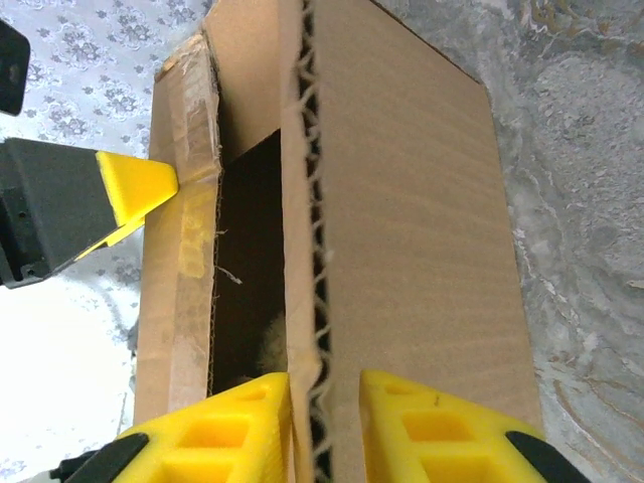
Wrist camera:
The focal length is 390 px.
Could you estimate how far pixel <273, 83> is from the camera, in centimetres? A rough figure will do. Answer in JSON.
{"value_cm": 18}
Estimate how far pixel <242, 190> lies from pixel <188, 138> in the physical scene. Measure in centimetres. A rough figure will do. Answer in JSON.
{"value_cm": 5}
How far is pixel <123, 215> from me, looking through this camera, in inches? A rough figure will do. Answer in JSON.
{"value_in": 7}
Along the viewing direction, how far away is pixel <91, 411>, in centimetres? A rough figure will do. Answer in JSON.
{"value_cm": 72}
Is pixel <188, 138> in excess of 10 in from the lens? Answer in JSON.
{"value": false}
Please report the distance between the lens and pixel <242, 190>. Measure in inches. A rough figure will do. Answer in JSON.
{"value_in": 9}
